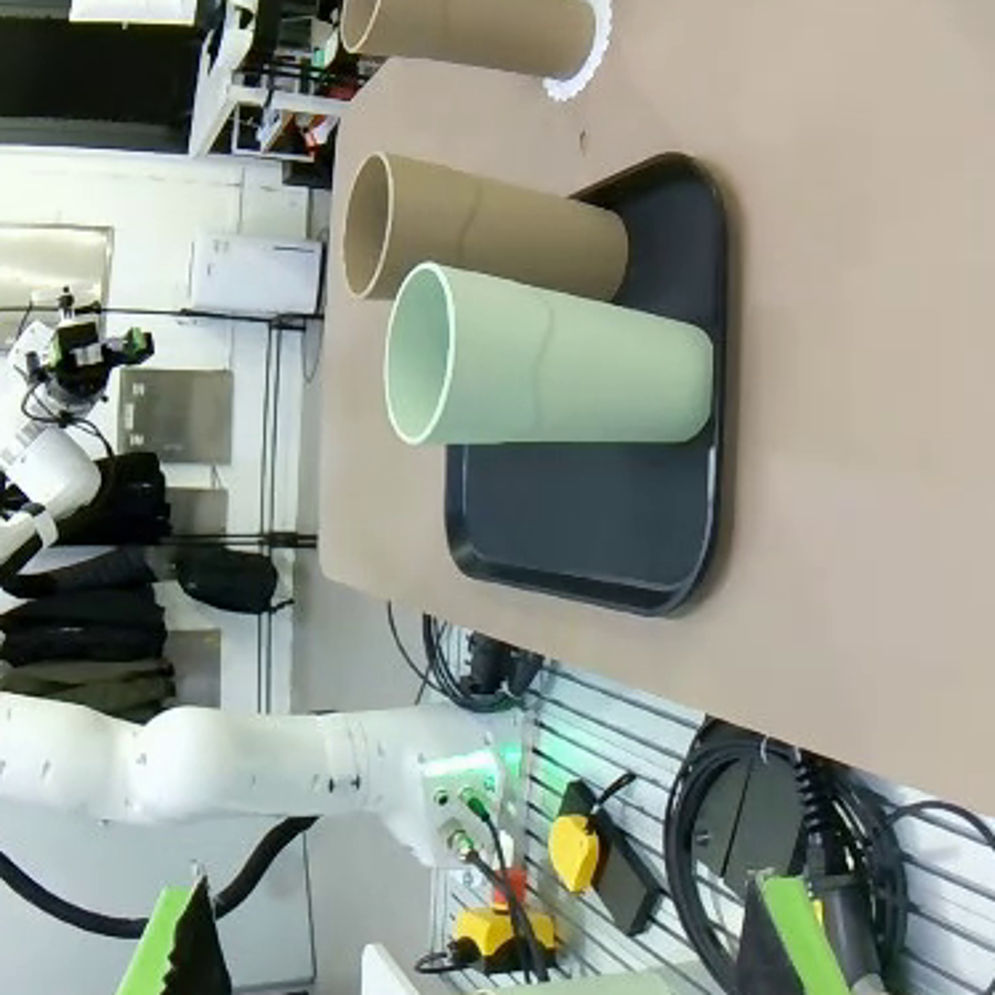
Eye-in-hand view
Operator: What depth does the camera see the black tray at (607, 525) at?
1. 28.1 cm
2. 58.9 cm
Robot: 2
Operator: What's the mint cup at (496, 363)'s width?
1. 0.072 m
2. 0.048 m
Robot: 1
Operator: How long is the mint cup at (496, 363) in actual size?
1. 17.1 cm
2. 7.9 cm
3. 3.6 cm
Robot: 1
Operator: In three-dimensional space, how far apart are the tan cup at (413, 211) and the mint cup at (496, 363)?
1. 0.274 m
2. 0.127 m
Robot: 2
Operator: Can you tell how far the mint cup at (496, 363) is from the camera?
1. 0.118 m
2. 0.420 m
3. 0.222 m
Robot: 2
